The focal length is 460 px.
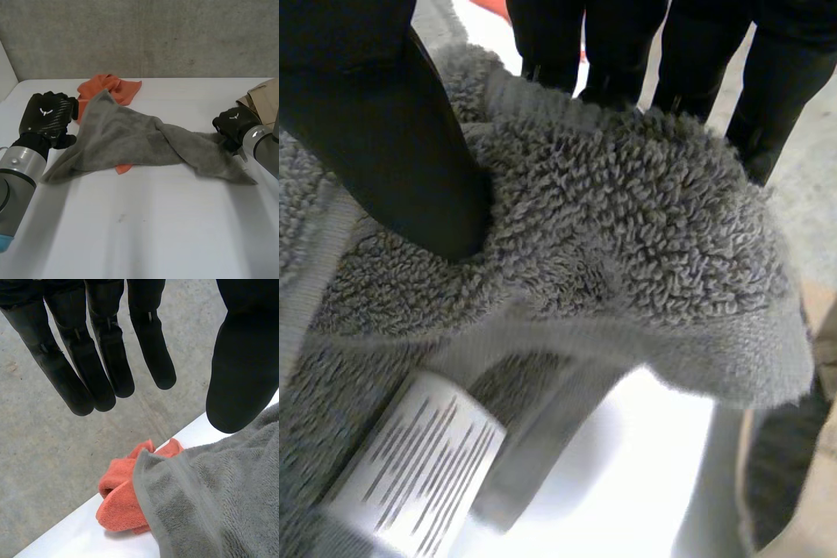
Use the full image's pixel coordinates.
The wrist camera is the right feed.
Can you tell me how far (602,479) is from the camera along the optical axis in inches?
7.71

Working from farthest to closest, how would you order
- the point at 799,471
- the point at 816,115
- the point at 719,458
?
1. the point at 816,115
2. the point at 719,458
3. the point at 799,471

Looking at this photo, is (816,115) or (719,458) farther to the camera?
(816,115)

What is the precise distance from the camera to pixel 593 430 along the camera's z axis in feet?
0.677

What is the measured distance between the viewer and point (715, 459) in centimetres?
22.9

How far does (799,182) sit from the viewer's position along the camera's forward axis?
51.8 centimetres

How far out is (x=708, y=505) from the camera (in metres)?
0.211

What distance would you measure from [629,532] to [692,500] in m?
0.040

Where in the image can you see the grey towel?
(628, 232)

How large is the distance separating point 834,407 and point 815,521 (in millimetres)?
45

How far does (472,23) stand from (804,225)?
0.416m

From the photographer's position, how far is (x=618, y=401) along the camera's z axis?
0.225 metres

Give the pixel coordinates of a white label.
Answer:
(419, 464)

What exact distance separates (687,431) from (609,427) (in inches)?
1.87

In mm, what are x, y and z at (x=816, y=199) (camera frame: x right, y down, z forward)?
(291, -90, 513)

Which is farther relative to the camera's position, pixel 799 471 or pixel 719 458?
pixel 719 458

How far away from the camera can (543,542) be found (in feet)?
0.558

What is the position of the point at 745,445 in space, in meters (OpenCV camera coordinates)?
(0.083, 0.074, 0.203)

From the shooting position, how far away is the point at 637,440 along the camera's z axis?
0.215 m
